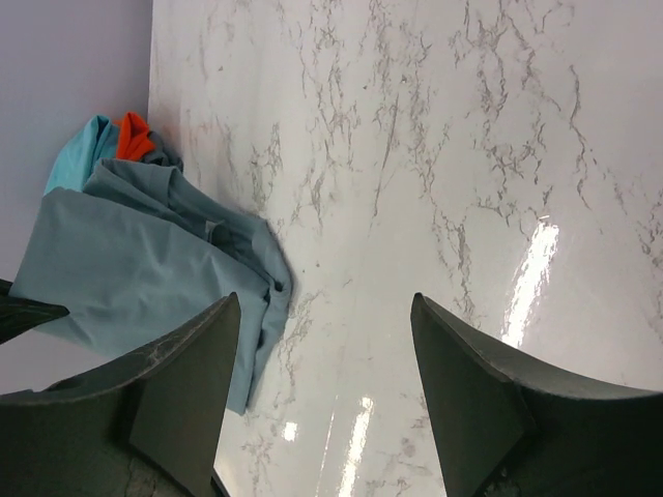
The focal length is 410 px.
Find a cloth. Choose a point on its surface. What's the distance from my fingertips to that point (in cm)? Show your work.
Where the fingertips would meet: pixel (324, 306), depth ≈ 14.9 cm
Cloth: pixel (139, 251), depth ≈ 41.1 cm
Forward = object depth - fingertip depth = 41.1 - 14.9 = 26.2 cm
Right of the fingertips ≈ -19.2 cm
Down from the fingertips ≈ -1.9 cm
Total distance = sqrt(forward^2 + right^2 + down^2) = sqrt(26.2^2 + (-19.2)^2 + (-1.9)^2) = 32.5 cm
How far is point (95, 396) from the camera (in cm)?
6.2
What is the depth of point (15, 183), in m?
0.683
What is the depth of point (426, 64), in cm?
26.1
